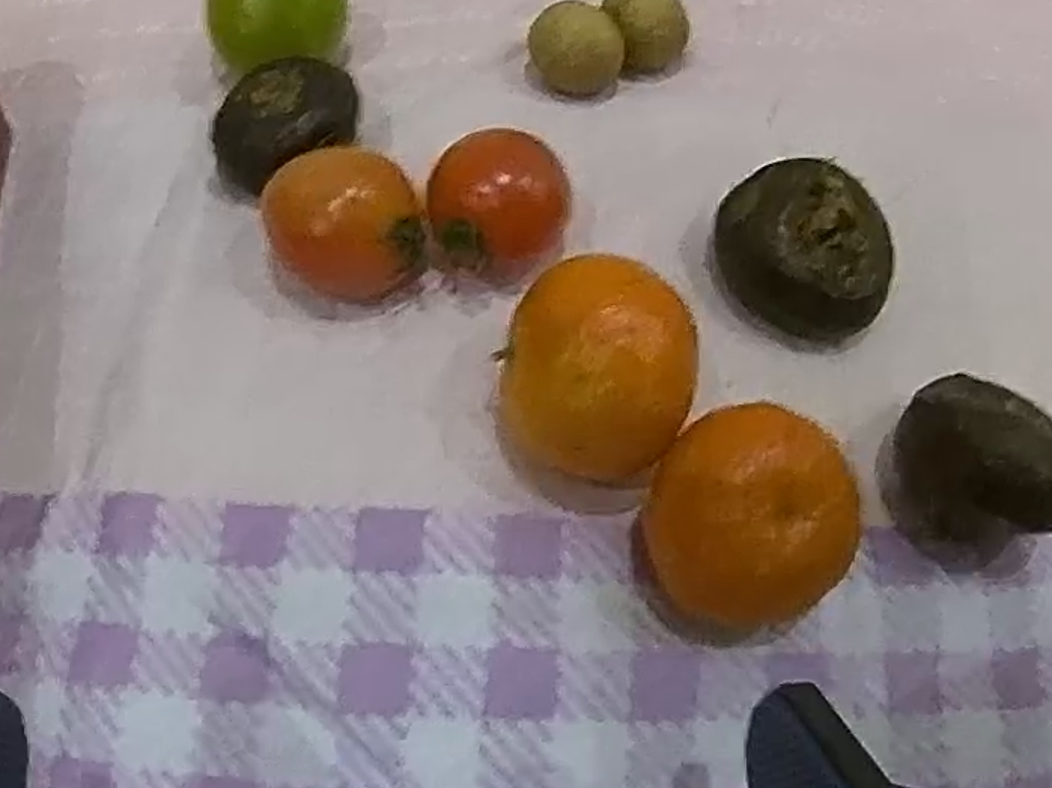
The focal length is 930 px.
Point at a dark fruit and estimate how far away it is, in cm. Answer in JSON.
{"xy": [799, 235], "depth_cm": 17.4}
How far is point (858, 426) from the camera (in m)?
0.176
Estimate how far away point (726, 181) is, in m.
0.209
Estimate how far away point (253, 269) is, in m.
0.204
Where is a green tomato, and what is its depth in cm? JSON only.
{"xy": [273, 3], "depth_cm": 21.1}
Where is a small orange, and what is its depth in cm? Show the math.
Location: (599, 364)
Edge pixels: (575, 476), (625, 258)
Size in the image = √((625 - 575)² + (476 - 258)²) = 224 px
Real size ≈ 3.9 cm
Distance = focal length × real size / size in the image = 930 × 3.9 / 224 = 16.2 cm
